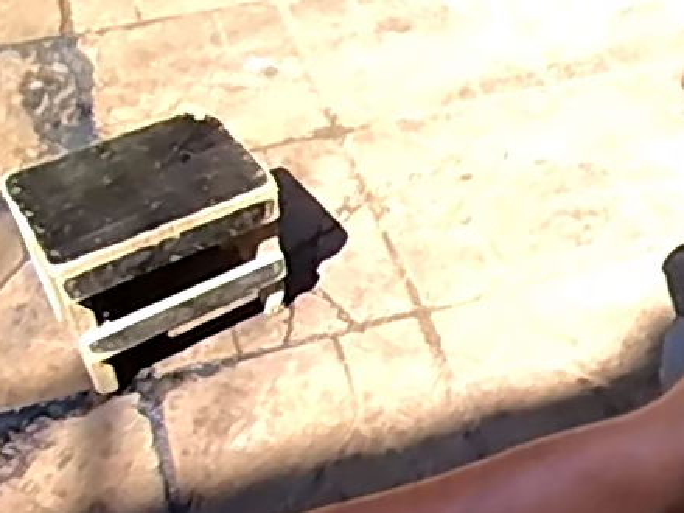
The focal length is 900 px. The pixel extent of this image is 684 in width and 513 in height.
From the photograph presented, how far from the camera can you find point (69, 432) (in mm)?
1193

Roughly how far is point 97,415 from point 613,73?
112.3 centimetres

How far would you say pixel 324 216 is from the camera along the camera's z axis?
4.770ft

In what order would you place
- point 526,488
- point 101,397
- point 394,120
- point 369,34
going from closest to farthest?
1. point 526,488
2. point 101,397
3. point 394,120
4. point 369,34

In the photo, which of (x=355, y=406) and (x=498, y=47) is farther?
(x=498, y=47)

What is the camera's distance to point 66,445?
118.3cm

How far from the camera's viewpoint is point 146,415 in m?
1.217

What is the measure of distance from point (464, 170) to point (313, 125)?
280 millimetres

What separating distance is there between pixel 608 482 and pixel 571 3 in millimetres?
1634

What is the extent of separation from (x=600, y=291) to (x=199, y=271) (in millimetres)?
625

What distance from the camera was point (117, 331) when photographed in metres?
1.163

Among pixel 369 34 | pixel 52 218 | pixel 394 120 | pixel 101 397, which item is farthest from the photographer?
pixel 369 34

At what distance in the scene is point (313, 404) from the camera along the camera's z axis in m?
1.244

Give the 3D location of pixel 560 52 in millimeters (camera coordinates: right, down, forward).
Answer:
(417, -387, 1737)

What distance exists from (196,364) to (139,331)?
0.119 metres

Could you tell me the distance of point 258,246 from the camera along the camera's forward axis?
122.5cm

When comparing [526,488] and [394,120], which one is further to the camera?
[394,120]

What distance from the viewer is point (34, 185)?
115.6 centimetres

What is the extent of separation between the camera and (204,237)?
1132 mm

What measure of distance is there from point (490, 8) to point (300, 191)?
0.619 meters

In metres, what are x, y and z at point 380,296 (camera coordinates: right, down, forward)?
(0.058, 0.062, 1.363)

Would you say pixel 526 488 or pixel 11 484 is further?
pixel 11 484

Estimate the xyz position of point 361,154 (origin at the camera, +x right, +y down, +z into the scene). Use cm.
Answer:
(3.4, -17.2, 155.4)
